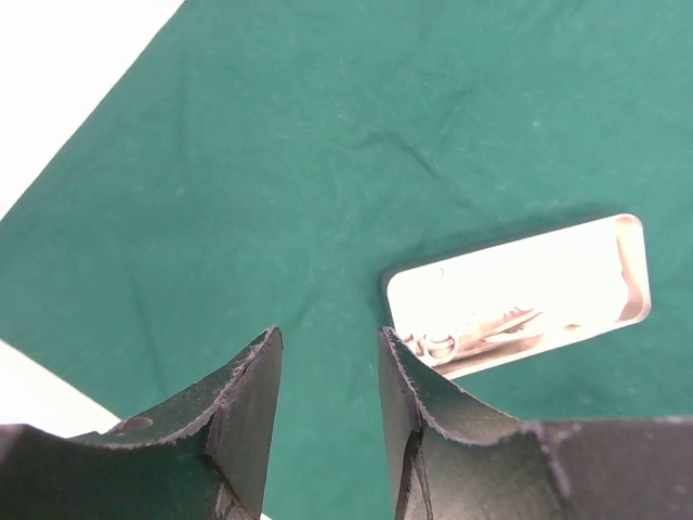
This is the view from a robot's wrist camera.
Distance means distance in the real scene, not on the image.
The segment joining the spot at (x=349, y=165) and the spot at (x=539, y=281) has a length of 18.2 centimeters.
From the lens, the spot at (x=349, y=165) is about 31.4 centimeters away.
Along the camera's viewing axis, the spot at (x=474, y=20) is 31.2 centimeters out.
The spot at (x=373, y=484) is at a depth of 35.2 centimeters.
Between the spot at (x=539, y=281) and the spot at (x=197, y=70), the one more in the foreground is the spot at (x=197, y=70).
